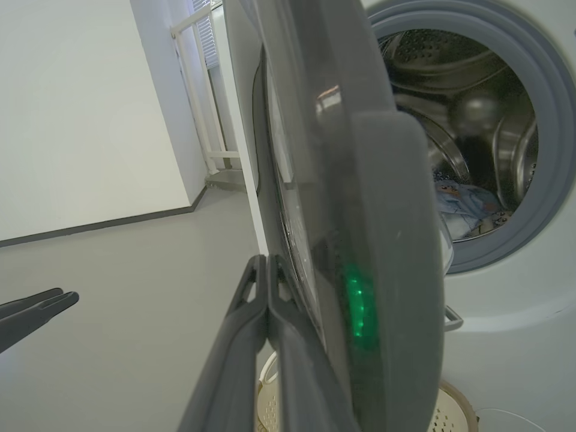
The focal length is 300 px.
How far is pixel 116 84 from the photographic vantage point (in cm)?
126.9

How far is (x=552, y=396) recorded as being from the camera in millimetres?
341

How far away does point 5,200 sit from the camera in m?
1.42

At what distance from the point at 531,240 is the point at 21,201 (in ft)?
6.66

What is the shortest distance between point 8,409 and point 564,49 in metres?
1.06

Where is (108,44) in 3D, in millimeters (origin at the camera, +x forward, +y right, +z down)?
(1201, -785, -759)

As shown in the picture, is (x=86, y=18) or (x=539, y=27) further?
(x=86, y=18)

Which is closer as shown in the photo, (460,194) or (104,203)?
(460,194)

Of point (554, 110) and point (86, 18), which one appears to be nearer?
point (554, 110)

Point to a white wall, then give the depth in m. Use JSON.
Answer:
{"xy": [23, 120], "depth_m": 1.287}

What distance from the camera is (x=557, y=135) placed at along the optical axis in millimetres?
262

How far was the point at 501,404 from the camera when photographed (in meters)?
0.39

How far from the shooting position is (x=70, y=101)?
1.28 metres

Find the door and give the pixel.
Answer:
(383, 210)

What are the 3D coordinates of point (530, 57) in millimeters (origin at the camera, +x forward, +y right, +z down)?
(251, 200, -131)

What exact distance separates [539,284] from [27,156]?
6.318 ft

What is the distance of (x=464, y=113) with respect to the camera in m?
0.59

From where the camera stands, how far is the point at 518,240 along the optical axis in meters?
0.32

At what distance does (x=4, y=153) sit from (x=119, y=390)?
148.5cm
